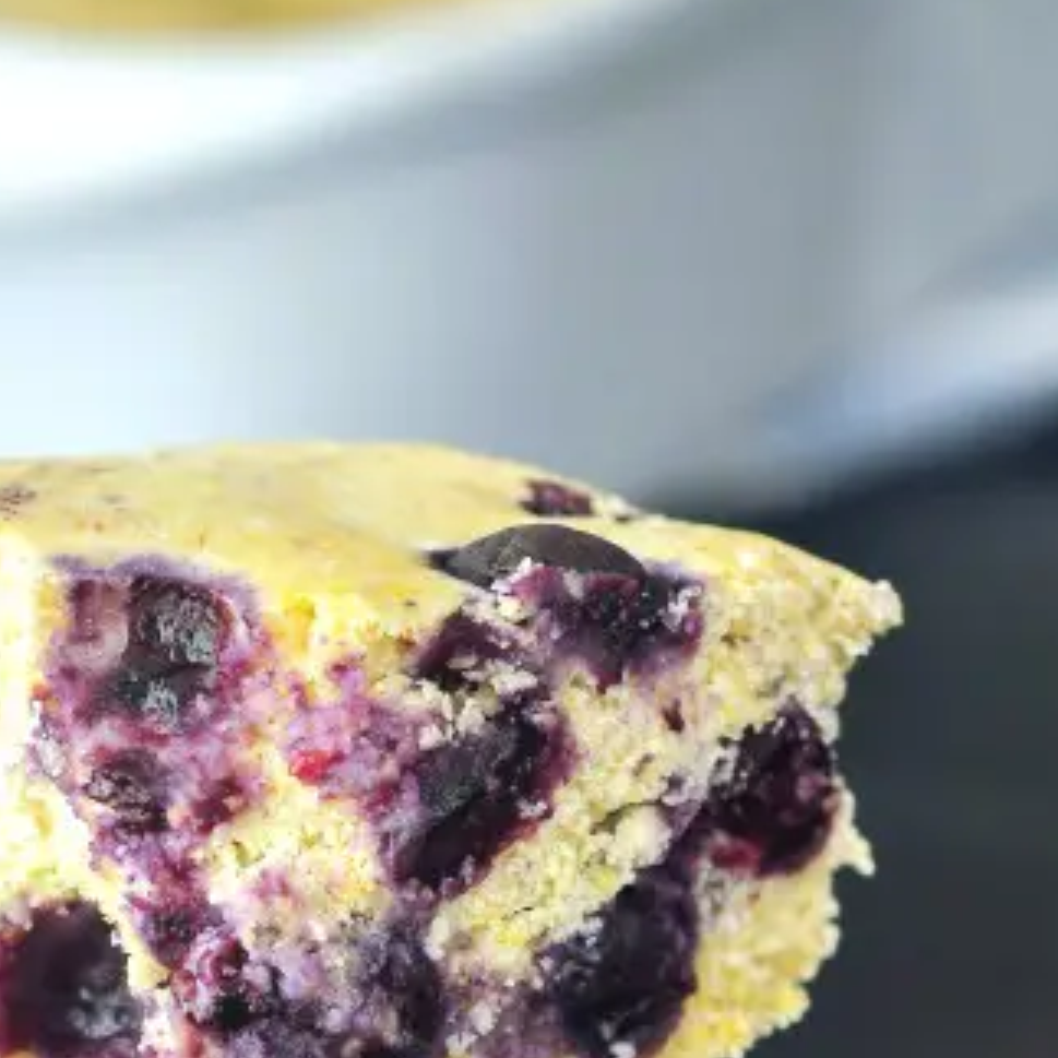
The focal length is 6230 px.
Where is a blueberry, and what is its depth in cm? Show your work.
Position in the image: (587, 594)
Edge pixels: (437, 548), (696, 640)
Span in pixels = √((696 − 437)² + (640 − 548)²) = 275 px
Actual span ≈ 1.4 cm
Depth = focal length × actual span ÷ span in pixels = 6230 × 1.4 ÷ 275 = 31.7 cm
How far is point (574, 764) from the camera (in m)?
0.319
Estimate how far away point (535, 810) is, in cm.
31.8
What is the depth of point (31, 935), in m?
0.327
